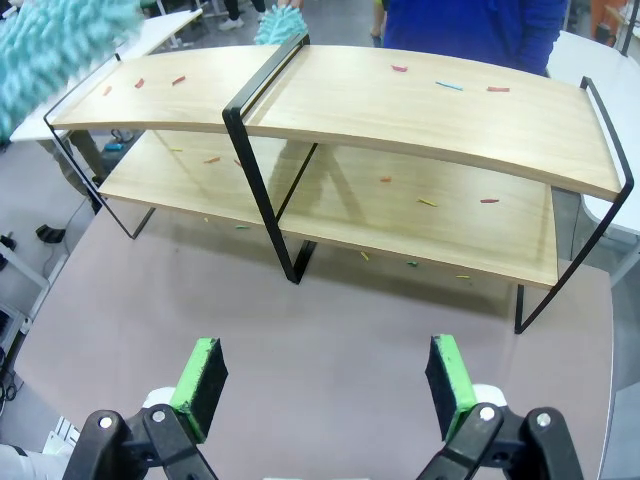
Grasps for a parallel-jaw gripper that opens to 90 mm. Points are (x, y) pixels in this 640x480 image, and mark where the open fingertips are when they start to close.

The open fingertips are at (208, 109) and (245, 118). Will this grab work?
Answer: No

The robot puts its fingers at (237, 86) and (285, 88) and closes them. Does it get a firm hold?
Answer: Yes

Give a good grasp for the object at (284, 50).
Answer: [[249, 74], [292, 78]]

